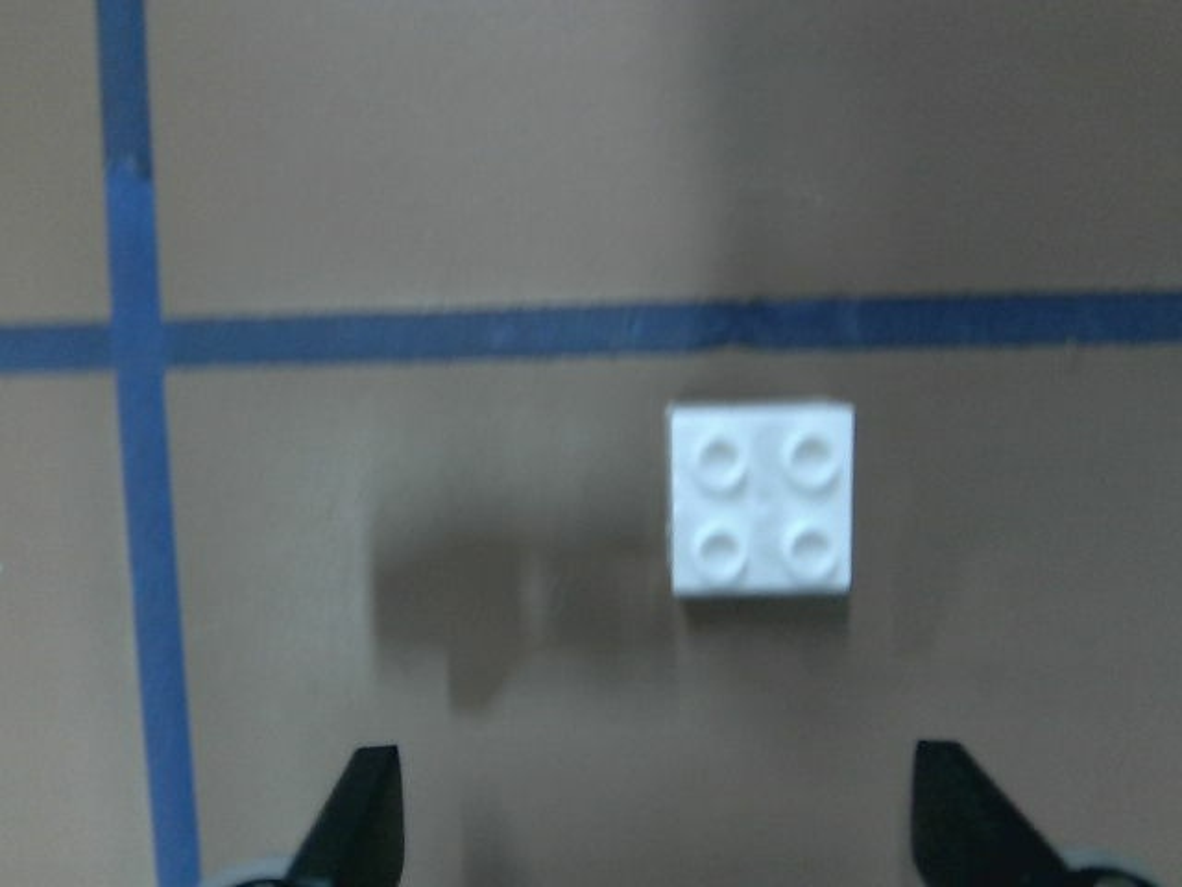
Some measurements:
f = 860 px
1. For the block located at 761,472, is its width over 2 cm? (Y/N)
Y.
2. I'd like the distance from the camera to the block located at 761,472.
15.3 cm.
